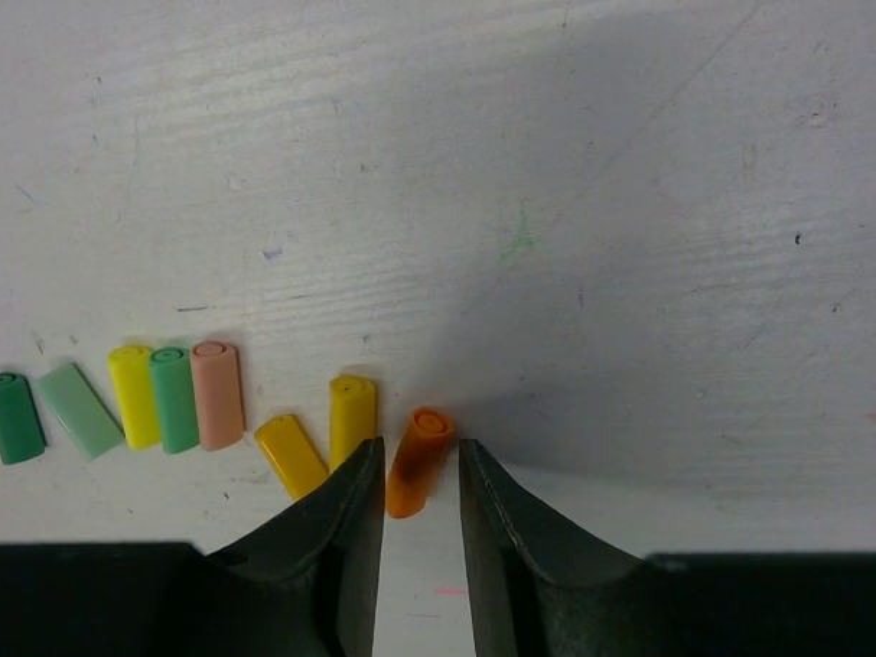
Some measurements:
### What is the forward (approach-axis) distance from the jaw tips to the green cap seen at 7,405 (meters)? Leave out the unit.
0.025

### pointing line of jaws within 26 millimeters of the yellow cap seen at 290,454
no

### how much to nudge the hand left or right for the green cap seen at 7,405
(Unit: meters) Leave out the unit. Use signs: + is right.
-0.138

